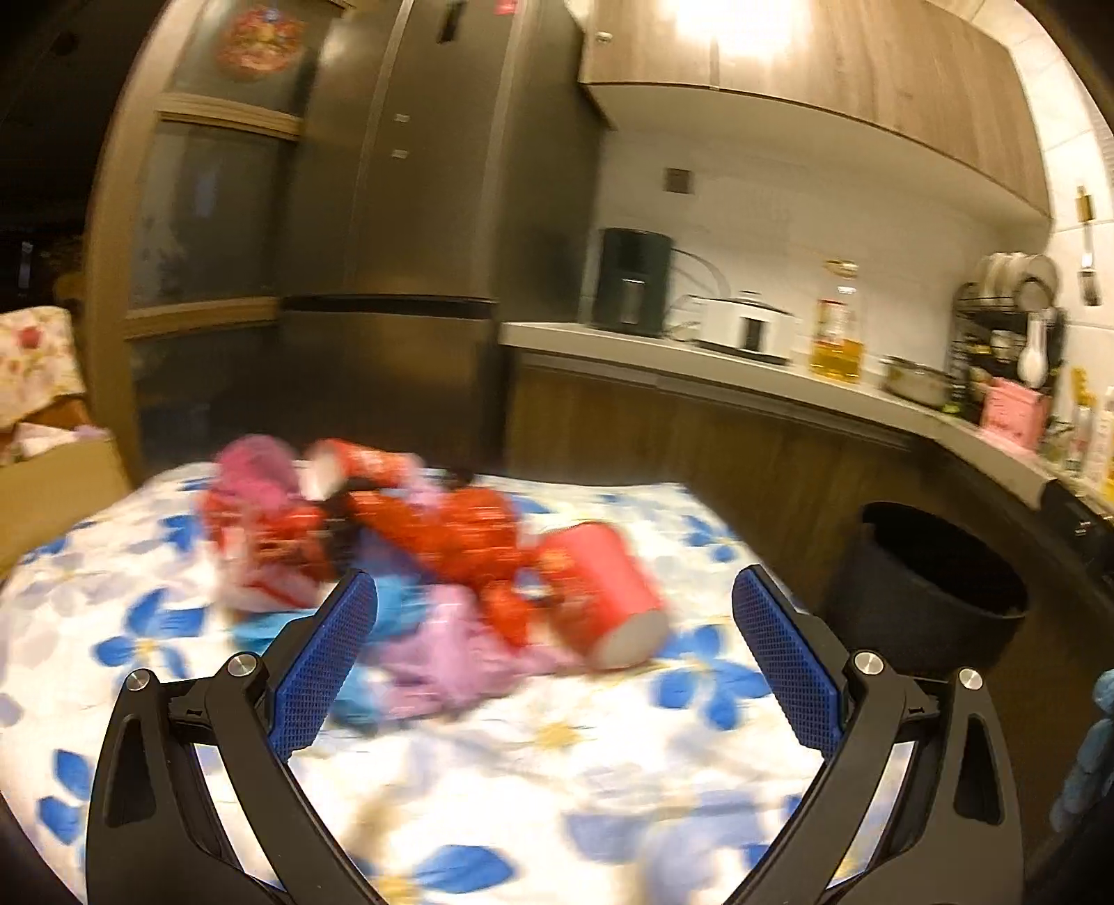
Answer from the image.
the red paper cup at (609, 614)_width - 6.1 centimeters
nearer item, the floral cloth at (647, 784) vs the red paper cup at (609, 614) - The floral cloth
